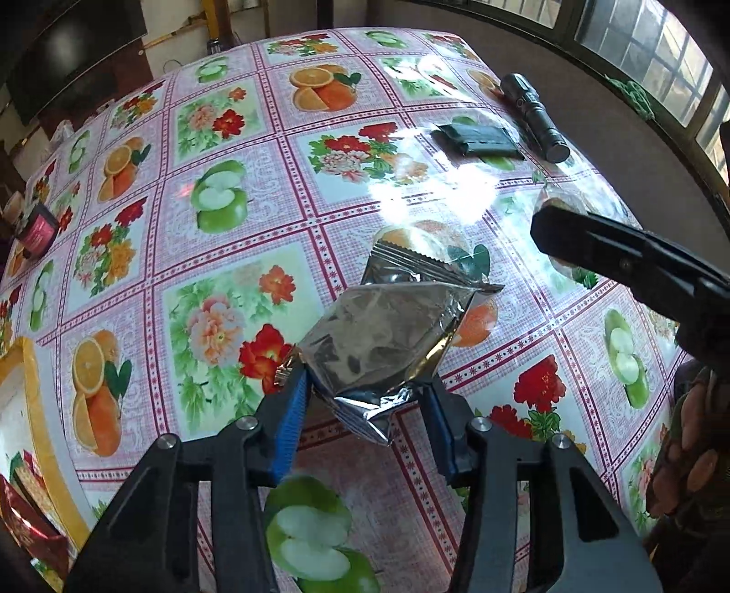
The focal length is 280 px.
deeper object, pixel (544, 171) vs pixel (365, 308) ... pixel (544, 171)
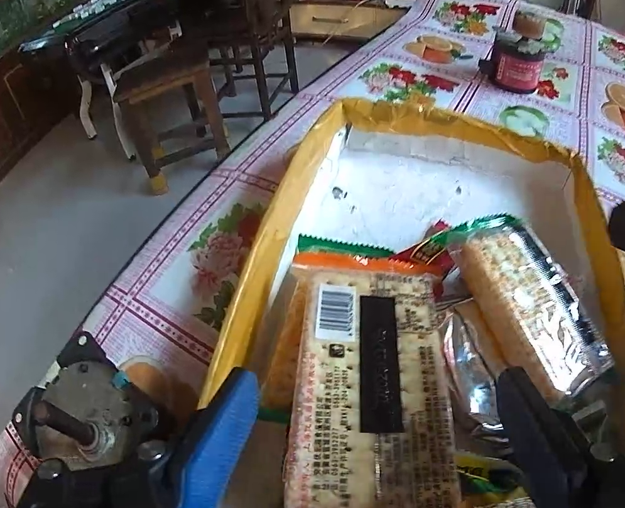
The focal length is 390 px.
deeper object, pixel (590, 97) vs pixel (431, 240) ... pixel (590, 97)
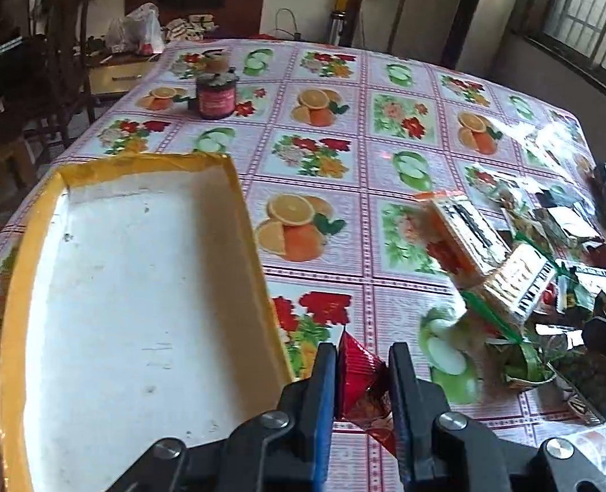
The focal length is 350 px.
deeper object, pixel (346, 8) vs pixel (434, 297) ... pixel (346, 8)
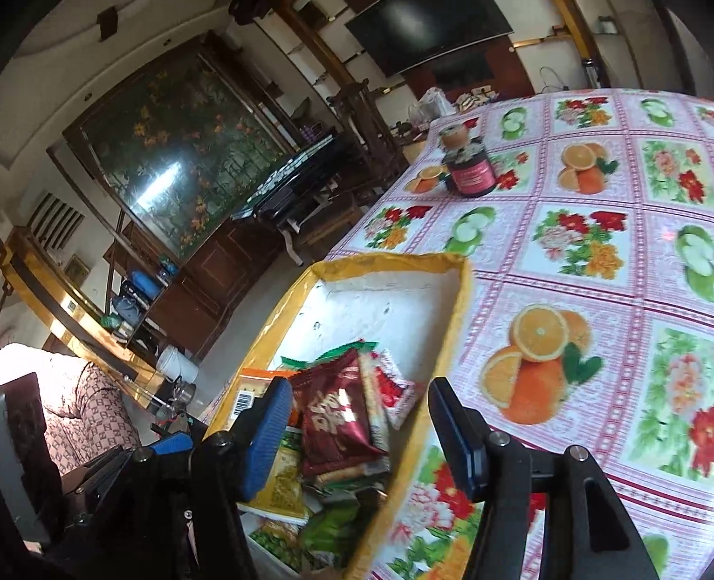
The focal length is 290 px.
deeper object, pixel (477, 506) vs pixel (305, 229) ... pixel (305, 229)
